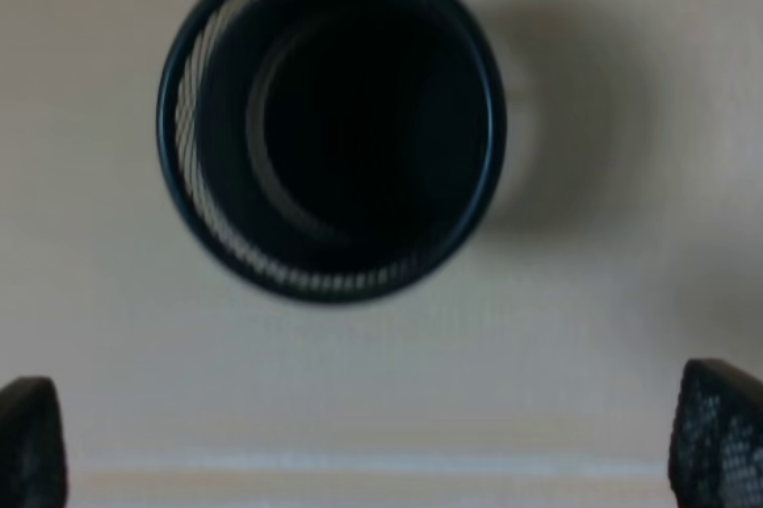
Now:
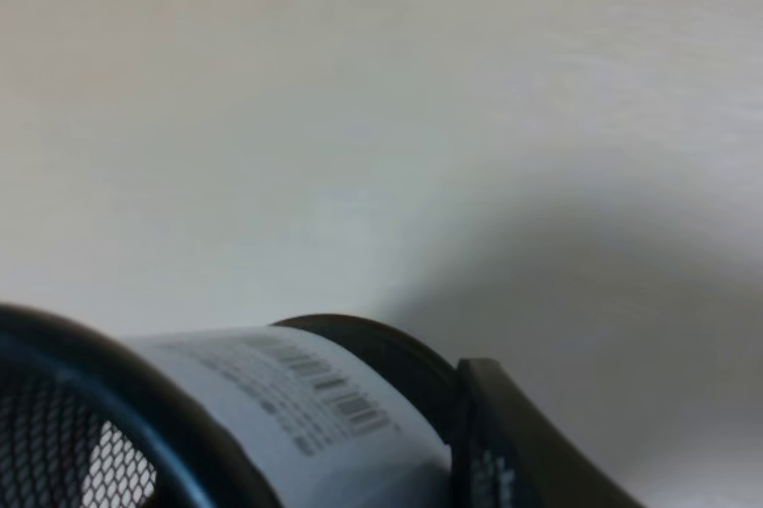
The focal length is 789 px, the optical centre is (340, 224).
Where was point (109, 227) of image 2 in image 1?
[56, 194]
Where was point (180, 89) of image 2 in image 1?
[93, 84]
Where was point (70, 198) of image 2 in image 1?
[26, 177]
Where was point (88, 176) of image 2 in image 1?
[37, 158]
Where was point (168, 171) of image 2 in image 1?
[92, 145]
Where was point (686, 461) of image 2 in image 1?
[501, 314]
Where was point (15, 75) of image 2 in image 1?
out of view
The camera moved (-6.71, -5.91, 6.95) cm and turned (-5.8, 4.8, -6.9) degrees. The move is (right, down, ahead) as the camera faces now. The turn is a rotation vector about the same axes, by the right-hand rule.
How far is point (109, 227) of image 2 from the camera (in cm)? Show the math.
Match in image 1: (56, 194)
Lens distortion: small
Corrected for the turn = (56, 194) rotated by (5.8, -4.8, 6.9) degrees = (-14, 71)
Shift in y = 71 − 227 = -156 px
Pixels from centre = 71 − 224 = -153 px
Depth = (focal length × move down − pixels from centre × move ahead) / shift = (789 × (-5.91) − (-153) × 6.95) / (-156) = (-4662.99 − (-1063.35)) / (-156) = -3599.64 / (-156) = 23.1 cm
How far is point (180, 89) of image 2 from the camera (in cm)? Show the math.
Match in image 1: (93, 84)
Lens distortion: small
Corrected for the turn = (93, 84) rotated by (5.8, -4.8, 6.9) degrees = (36, -40)
Shift in x = 36 − 180 = -144 px
Pixels from centre = 36 − 340 = -304 px
Depth = (focal length × move right − pixels from centre × move ahead) / shift = (789 × (-6.71) − (-304) × 6.95) / (-144) = (-5294.19 − (-2112.8)) / (-144) = -3181.39 / (-144) = 22.1 cm
